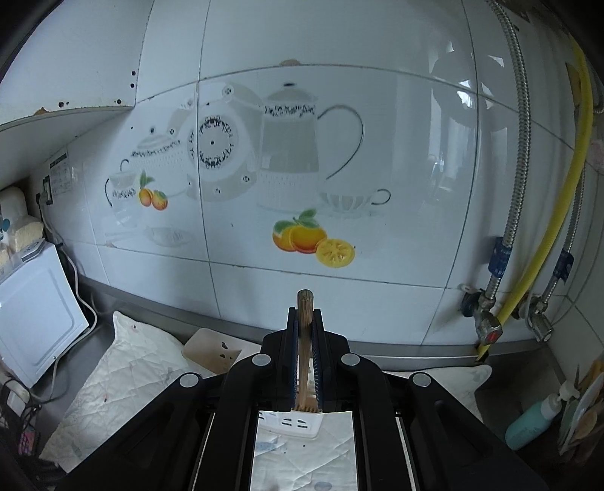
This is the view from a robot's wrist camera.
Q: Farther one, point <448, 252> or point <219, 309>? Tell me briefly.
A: That's point <219, 309>.
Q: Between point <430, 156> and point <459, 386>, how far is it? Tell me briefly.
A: It comes to 38.0 centimetres.
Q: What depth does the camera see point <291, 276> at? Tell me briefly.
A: It's 30.0 centimetres away.
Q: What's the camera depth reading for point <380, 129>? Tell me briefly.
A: I'd estimate 20.3 centimetres.
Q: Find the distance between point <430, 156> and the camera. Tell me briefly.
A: I'd estimate 20.4 centimetres.
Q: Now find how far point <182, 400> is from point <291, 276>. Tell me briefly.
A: About 25.1 centimetres.
